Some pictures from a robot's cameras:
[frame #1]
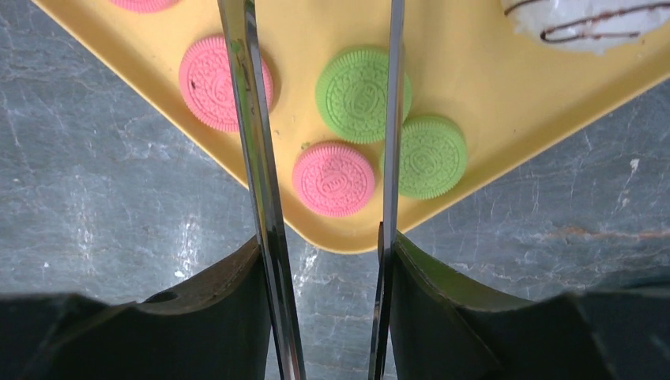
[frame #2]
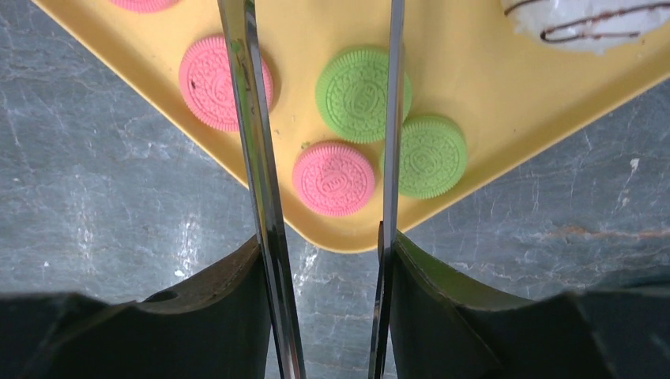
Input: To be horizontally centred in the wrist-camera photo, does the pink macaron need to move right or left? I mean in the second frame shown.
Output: right
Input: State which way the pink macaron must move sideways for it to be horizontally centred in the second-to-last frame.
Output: right
